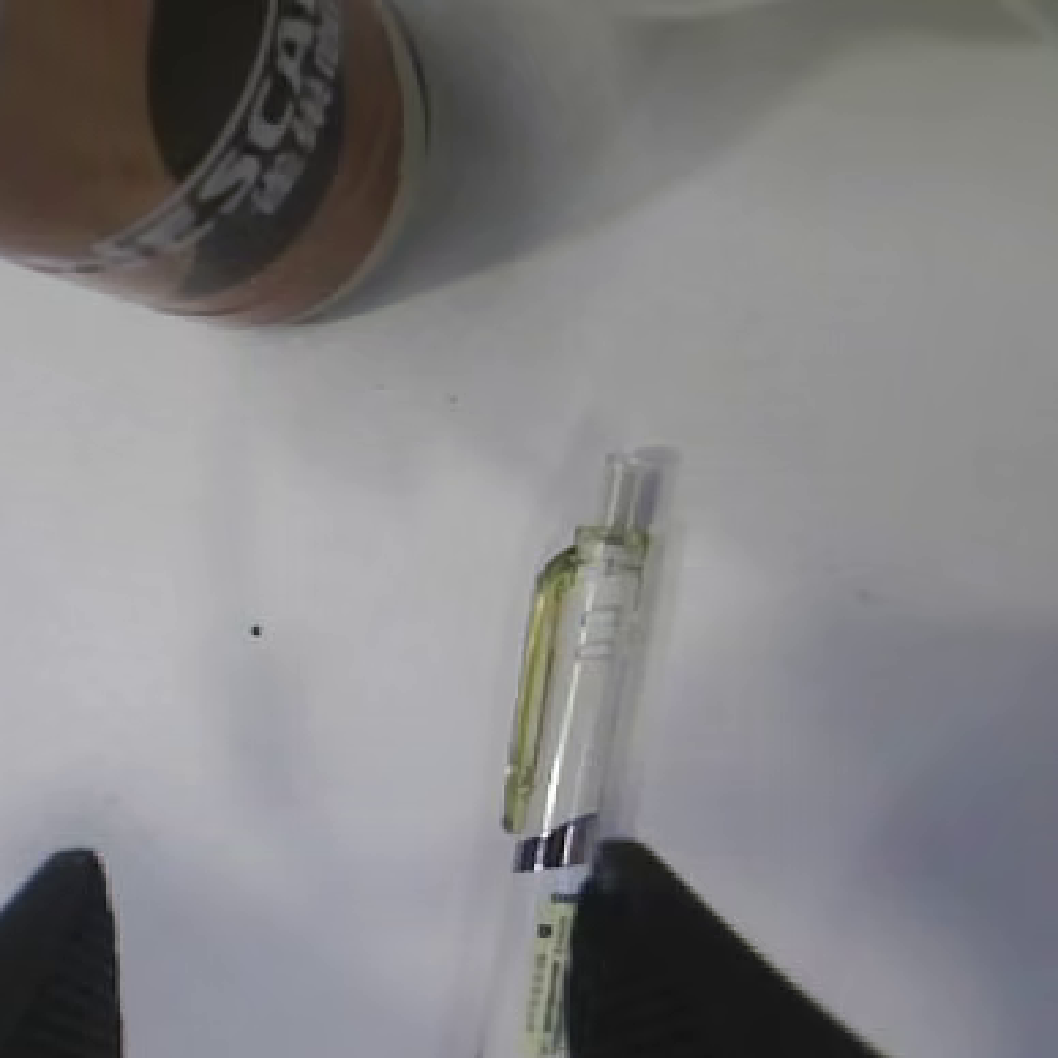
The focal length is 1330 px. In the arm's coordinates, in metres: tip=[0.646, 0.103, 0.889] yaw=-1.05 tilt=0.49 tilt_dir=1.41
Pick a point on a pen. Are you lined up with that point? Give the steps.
Pen: pixel (582, 628)
Spot straight below the gripper: (544, 701)
Error right in the picture: about 0.005 m
Error up in the picture: about 0.011 m
Picture right, in the arm's axes = (cos(yaw), sin(yaw)) = (cos(-1.05), sin(-1.05)) = (0.498, -0.867)
Picture up, in the arm's axes = (-sin(yaw), cos(yaw)) = (0.867, 0.498)
Move = error right * picture right + error up * picture up = 0.005 * (0.498, -0.867) + 0.011 * (0.867, 0.498) = (0.012, 0.001) m
Target = tip + move = (0.646, 0.103) + (0.012, 0.001) = (0.658, 0.104) m
Length of the move = sqrt(0.012^2 + 0.001^2) = 0.012 m
Lined up (within 0.02 m)? 0.012 < 0.02, so yes
